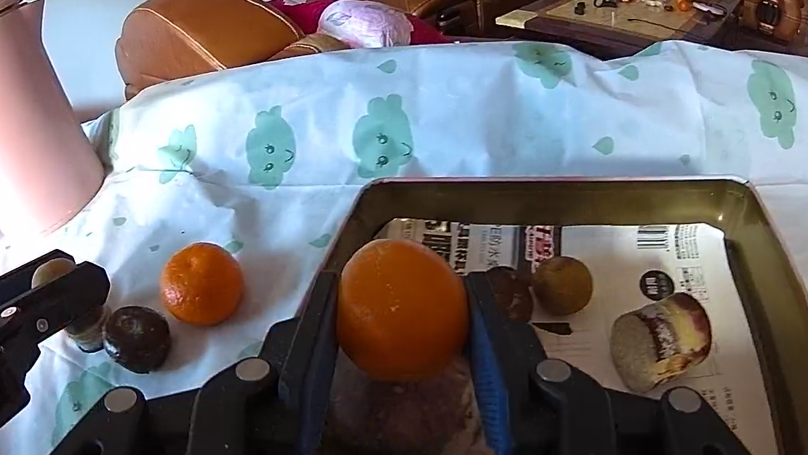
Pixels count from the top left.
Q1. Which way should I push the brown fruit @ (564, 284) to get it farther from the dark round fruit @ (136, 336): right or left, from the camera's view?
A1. right

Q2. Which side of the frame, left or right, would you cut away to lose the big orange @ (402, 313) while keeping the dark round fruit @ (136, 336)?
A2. right

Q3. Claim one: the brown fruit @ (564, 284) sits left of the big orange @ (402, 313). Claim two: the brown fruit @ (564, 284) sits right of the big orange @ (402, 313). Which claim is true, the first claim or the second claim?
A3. the second claim

